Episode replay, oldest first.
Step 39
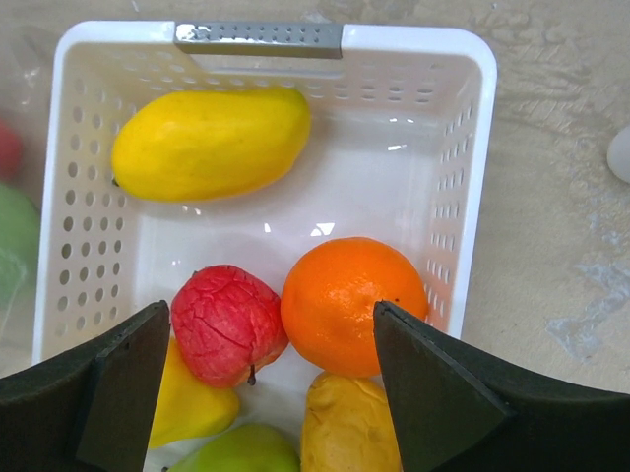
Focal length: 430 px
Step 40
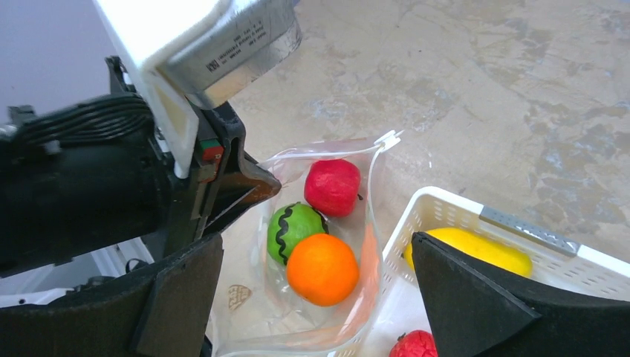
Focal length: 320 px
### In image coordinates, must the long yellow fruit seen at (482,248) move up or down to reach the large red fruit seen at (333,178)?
Up.

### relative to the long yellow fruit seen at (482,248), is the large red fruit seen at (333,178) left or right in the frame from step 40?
Left.

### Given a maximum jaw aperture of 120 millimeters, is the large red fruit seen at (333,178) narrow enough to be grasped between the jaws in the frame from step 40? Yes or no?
Yes.

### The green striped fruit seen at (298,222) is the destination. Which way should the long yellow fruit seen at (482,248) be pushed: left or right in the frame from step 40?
Left.

